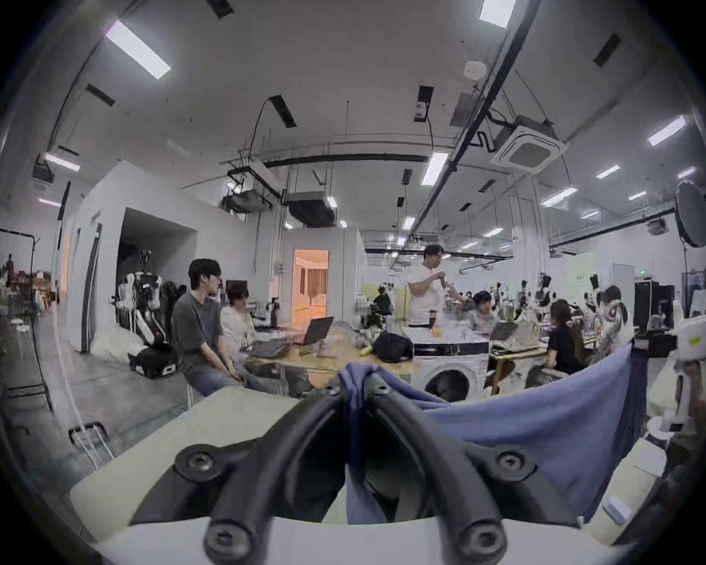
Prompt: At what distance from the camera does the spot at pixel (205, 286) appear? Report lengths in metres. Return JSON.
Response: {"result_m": 1.24}

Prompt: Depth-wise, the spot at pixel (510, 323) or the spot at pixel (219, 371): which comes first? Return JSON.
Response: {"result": "spot at pixel (219, 371)"}

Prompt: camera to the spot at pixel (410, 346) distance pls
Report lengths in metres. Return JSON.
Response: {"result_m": 1.32}

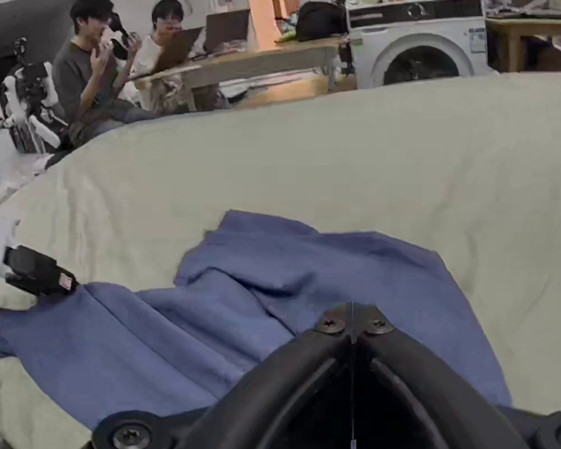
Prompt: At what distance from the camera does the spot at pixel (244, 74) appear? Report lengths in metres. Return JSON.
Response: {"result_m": 1.31}

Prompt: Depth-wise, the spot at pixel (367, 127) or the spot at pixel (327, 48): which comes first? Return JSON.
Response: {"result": "spot at pixel (367, 127)"}

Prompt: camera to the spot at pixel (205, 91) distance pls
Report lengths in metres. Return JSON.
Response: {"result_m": 1.64}

